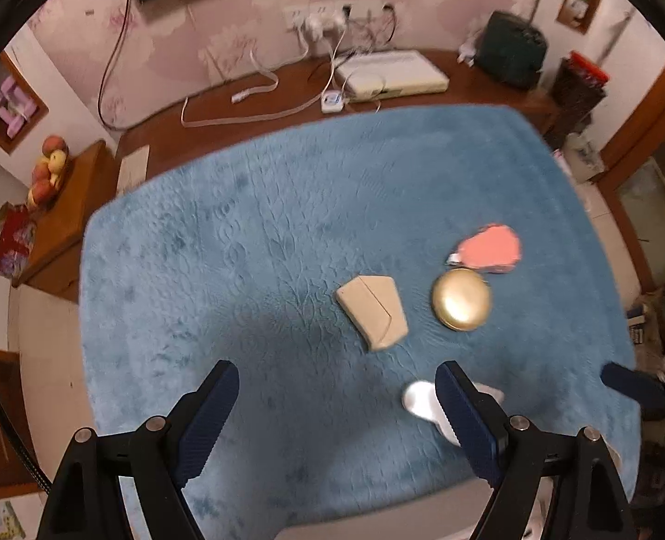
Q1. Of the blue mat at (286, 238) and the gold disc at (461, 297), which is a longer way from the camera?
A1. the blue mat

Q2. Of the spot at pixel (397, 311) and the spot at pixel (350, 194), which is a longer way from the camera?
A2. the spot at pixel (350, 194)

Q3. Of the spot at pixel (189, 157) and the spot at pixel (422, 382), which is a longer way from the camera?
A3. the spot at pixel (189, 157)

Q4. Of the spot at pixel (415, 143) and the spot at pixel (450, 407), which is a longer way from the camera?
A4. the spot at pixel (415, 143)

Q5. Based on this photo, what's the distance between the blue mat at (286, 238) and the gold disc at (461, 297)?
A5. around 16.2 cm

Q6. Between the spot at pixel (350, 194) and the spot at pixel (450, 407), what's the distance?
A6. around 22.0 cm

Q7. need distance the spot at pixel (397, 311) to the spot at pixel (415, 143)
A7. around 19.7 cm

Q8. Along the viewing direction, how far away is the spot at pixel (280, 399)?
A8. around 21.3 cm

